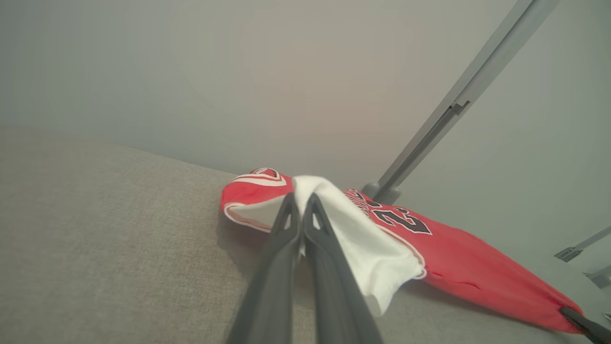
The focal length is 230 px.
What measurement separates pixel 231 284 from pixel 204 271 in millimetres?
23

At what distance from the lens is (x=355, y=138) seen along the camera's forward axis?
0.515 meters

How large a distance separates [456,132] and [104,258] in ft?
2.066

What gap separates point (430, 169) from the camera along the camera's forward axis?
0.605 meters

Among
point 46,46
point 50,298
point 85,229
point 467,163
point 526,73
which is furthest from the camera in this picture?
point 467,163

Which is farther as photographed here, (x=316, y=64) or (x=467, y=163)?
(x=467, y=163)

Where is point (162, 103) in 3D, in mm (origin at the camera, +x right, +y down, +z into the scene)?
(-252, -112, 416)

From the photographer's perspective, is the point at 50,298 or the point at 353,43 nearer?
the point at 50,298

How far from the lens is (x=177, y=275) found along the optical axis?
0.167 m

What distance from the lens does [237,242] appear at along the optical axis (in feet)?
0.677

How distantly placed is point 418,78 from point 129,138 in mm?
563

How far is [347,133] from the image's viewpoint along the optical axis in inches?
19.83

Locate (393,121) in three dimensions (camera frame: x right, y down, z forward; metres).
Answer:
(0.187, -0.095, 0.495)

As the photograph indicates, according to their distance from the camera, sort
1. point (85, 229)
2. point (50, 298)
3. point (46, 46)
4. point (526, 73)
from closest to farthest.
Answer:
1. point (50, 298)
2. point (85, 229)
3. point (46, 46)
4. point (526, 73)

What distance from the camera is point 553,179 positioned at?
632 millimetres

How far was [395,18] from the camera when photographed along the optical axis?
0.363 metres

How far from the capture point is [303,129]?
485mm

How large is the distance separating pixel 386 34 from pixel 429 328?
0.397 m

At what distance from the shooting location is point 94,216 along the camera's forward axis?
0.179 meters

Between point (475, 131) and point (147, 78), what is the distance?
0.668 m

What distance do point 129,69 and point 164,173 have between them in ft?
0.818

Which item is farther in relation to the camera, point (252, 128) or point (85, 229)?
point (252, 128)

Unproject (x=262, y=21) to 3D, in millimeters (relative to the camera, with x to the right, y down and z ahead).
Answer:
(-62, -216, 349)
